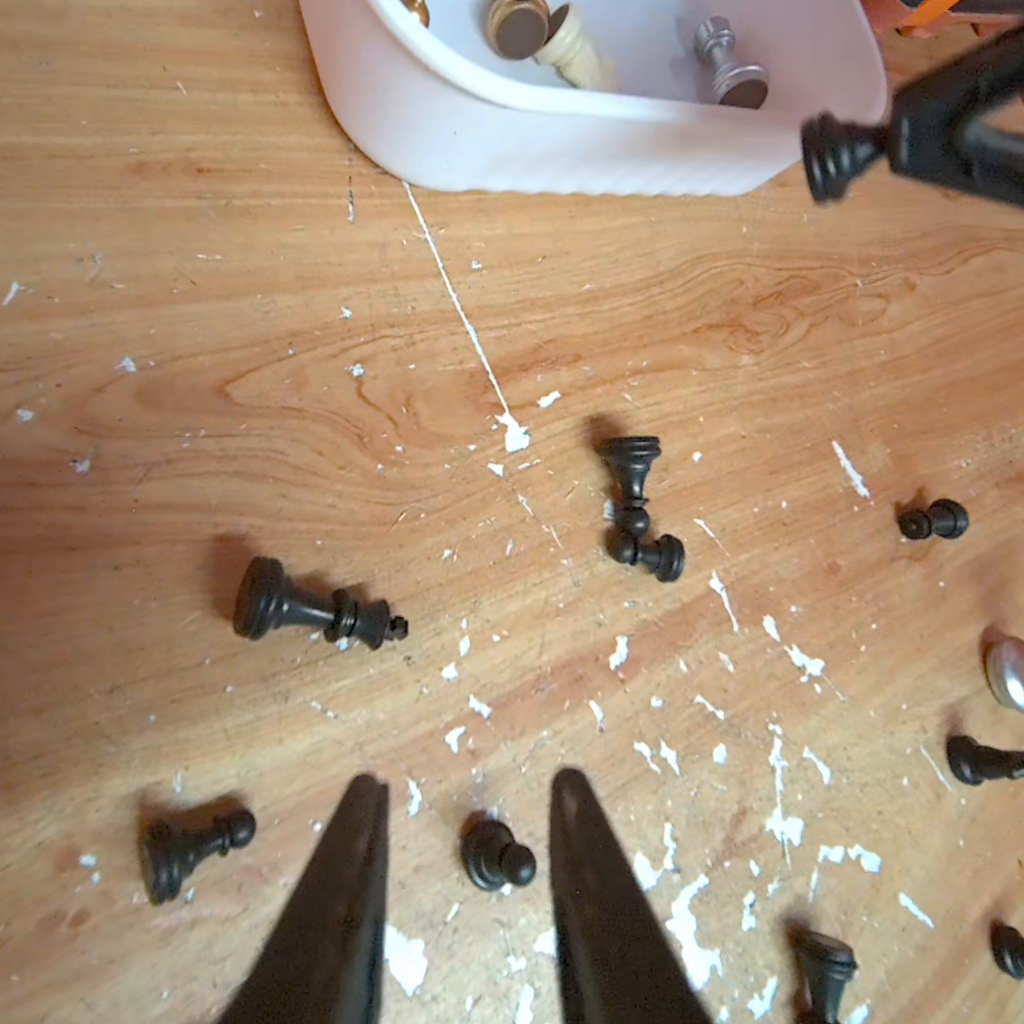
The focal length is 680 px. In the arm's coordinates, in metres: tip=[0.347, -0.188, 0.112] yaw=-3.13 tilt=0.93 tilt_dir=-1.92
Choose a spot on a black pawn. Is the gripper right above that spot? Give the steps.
Black pawn: at (499, 855)
Going straight down, the gripper lands at: (305, 760)
Error right in the picture ~ 0.050 m
Error up in the picture ~ -0.022 m
Picture right, in the arm's axes = (cos(yaw), sin(yaw)) = (cos(-3.13), sin(-3.13)) = (-1.000, -0.012)
Picture up, in the arm's axes = (-sin(yaw), cos(yaw)) = (0.012, -1.000)
Move = error right * picture right + error up * picture up = 0.050 * (-1.000, -0.012) + (-0.022) * (0.012, -1.000) = (-0.050, 0.021) m
Goal = tip + move = (0.347, -0.188) + (-0.050, 0.021) = (0.297, -0.167) m
Distance to move = sqrt((-0.050)**2 + 0.021**2) = 0.054 m
Lined up (within 0.02 m)? 0.054 >= 0.02, so no
